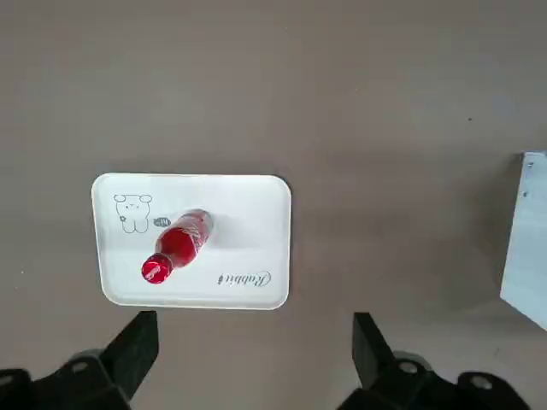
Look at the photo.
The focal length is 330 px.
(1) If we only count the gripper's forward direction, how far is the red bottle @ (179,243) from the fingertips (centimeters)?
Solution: 23.7 centimeters
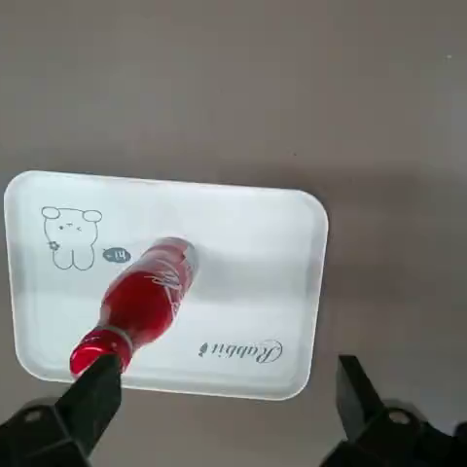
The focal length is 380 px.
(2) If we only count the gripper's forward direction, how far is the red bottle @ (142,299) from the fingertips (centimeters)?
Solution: 9.0 centimeters
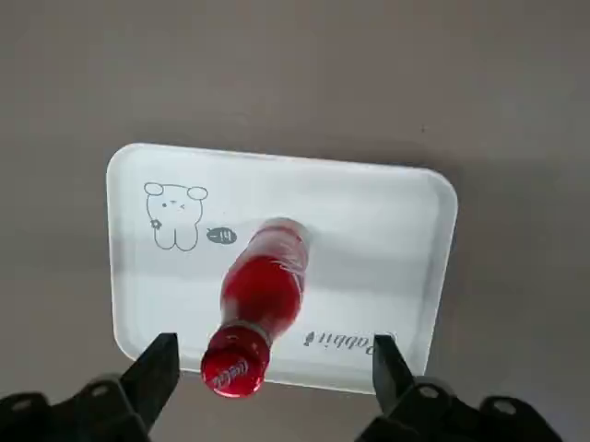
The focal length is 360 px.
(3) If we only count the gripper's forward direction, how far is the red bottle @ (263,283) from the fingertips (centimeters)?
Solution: 4.8 centimeters
